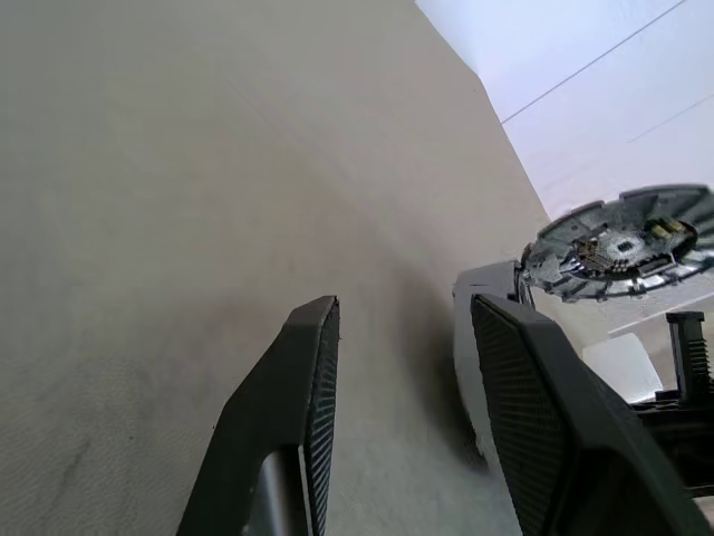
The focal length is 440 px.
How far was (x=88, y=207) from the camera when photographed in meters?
0.11

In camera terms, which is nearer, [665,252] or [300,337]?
[300,337]

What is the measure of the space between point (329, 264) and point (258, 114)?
0.232 feet

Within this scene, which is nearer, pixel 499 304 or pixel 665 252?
pixel 499 304

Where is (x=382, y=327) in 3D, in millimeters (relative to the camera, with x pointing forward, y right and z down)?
(181, 10, 25)

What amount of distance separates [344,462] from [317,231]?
3.41 inches

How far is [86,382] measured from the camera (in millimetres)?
92

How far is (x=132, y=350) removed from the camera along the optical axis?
4.00 inches

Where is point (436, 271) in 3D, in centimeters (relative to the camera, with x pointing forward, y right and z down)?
(24.6, 4.4, 0.2)

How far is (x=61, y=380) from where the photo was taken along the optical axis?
89mm

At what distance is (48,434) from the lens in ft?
0.27

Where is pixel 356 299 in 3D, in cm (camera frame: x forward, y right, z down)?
(17.7, 0.0, 1.3)

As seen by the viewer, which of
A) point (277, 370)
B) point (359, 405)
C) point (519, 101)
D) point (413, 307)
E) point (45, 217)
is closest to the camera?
point (277, 370)

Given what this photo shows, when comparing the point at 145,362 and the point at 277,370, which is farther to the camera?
the point at 145,362

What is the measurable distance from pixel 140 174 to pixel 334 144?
11.5cm

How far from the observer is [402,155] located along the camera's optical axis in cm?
29.1

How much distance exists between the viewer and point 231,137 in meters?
0.16

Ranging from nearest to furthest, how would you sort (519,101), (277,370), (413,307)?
(277,370)
(413,307)
(519,101)

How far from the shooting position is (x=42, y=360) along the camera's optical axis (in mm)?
88

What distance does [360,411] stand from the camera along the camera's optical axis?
149 mm

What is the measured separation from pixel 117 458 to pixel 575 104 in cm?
89.6
